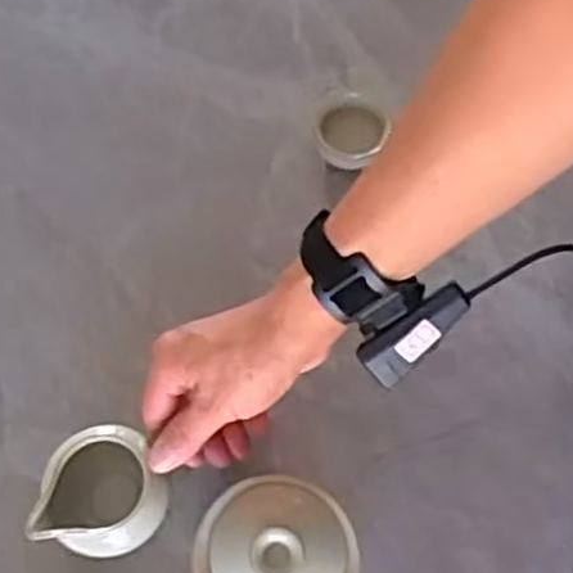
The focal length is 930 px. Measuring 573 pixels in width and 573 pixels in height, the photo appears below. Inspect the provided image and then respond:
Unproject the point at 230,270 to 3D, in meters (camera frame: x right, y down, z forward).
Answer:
(-0.042, -0.012, 0.687)

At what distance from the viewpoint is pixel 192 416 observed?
558mm

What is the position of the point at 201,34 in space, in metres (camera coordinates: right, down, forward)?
(-0.069, -0.205, 0.746)

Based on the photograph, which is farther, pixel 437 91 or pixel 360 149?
pixel 360 149

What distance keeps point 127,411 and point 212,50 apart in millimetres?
298

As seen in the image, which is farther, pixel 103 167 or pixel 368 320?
pixel 103 167

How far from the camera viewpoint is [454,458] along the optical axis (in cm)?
64.1

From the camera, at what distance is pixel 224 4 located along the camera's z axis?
761 mm

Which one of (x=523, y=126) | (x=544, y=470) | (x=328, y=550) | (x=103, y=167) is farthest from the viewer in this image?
(x=103, y=167)

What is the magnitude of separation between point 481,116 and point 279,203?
28.1 cm

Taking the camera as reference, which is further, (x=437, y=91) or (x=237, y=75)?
(x=237, y=75)

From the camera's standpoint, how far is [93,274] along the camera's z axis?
2.235ft

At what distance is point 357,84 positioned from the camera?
0.720 m

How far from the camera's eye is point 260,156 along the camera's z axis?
709 millimetres

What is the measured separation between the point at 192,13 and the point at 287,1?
3.17 inches

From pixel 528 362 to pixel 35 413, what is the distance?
0.344 metres

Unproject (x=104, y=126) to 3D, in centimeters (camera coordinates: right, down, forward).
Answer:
(-14.2, -12.6, 71.9)

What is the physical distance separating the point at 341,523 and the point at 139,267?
237 mm

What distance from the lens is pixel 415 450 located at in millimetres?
642

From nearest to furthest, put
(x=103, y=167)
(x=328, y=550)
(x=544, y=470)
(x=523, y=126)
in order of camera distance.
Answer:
(x=523, y=126), (x=328, y=550), (x=544, y=470), (x=103, y=167)

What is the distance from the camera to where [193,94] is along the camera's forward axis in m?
0.730

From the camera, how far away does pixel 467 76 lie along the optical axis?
1.405 feet

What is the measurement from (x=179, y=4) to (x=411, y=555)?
1.512 feet
